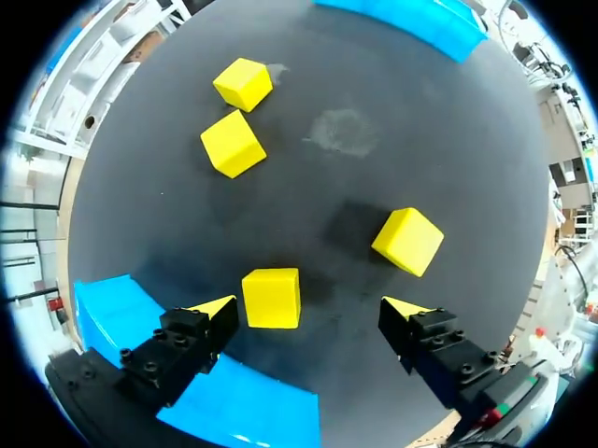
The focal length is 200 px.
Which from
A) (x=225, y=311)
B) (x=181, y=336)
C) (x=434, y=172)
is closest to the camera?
(x=181, y=336)

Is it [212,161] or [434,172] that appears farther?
[434,172]

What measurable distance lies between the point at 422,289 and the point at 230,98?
0.211 metres

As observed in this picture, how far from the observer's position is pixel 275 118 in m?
0.131

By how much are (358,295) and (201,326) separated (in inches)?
4.01

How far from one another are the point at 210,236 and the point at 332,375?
14.8cm

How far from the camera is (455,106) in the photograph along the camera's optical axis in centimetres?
12.9

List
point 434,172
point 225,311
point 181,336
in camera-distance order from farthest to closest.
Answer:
point 434,172 > point 225,311 > point 181,336

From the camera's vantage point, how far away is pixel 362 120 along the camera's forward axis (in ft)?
0.427

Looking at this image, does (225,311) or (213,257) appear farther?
(213,257)

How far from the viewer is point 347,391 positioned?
12.9cm

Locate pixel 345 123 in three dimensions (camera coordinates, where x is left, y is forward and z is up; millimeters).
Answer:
(-28, 130, 78)

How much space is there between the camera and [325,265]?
5.13 inches

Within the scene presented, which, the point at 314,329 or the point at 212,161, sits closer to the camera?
the point at 212,161

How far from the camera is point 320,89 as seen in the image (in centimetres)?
13.1

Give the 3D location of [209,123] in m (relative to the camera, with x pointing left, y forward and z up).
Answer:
(0.082, 0.132, 0.087)

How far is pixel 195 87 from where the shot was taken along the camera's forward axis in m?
0.133

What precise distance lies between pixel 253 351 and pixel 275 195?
0.403ft

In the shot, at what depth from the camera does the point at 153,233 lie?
133 mm

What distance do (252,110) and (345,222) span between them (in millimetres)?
113

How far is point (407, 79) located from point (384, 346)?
240 millimetres

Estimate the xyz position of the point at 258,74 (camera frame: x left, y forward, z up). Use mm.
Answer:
(35, 104, 109)

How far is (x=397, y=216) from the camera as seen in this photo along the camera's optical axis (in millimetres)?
114
